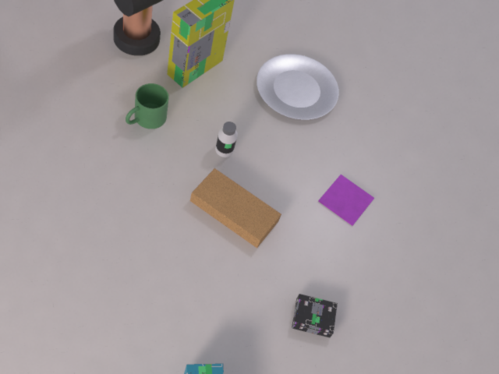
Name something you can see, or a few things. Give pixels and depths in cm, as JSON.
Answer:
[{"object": "mug", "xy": [150, 100], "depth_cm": 168.0}]

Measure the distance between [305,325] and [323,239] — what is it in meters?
0.226

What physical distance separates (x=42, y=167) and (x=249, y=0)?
2.521 feet

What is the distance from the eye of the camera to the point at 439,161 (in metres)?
1.749

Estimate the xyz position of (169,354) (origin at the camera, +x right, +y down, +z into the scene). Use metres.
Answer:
(-0.158, 0.332, 1.379)

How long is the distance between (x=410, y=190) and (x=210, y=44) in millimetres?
601

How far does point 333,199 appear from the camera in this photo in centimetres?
163.1

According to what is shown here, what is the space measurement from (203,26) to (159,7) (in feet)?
1.046

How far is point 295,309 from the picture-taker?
1.465 m

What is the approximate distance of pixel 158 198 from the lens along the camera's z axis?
1561mm

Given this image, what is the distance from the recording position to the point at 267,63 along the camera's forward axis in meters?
1.808

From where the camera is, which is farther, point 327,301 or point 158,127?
point 158,127

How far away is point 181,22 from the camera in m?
1.574

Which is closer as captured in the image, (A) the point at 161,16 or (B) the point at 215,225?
(B) the point at 215,225

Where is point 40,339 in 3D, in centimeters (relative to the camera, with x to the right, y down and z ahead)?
(-40.5, 29.6, 135.4)

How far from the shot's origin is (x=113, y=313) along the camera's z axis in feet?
4.608

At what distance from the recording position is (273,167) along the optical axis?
1657 mm

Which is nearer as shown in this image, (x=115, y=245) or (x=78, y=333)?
(x=78, y=333)
